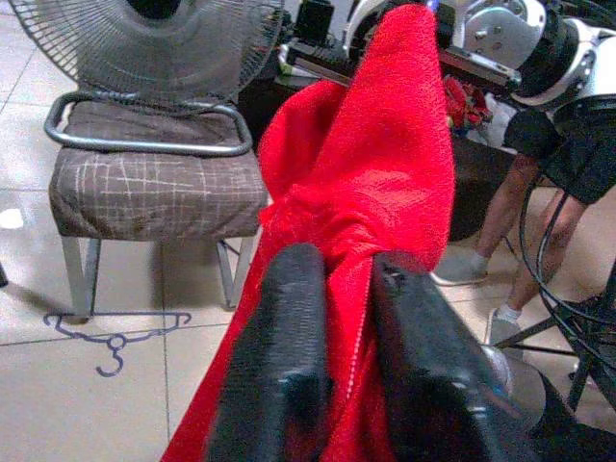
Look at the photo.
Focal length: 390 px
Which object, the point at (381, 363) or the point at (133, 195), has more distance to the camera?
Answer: point at (133, 195)
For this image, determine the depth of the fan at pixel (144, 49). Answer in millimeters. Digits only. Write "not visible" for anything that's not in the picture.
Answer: 760
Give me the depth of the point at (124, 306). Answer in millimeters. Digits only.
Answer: 1024
